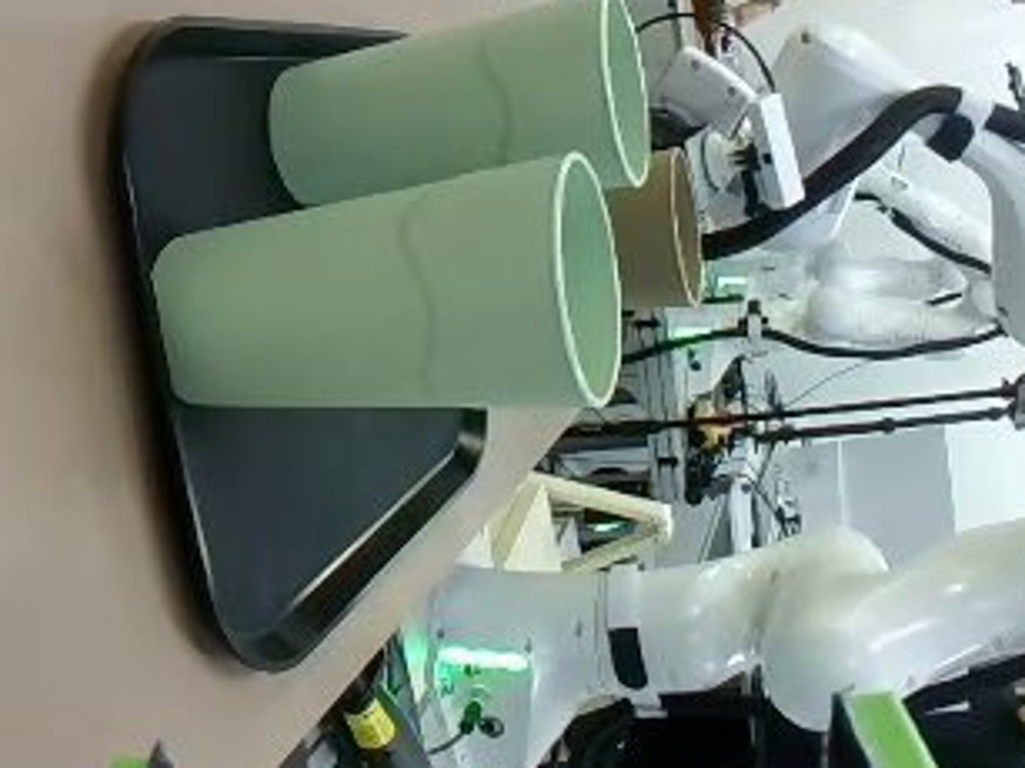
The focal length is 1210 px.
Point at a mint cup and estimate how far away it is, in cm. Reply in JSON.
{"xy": [539, 81], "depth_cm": 46.0}
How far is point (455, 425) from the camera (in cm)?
73.5
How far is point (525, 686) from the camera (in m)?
0.90
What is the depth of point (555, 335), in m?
0.36
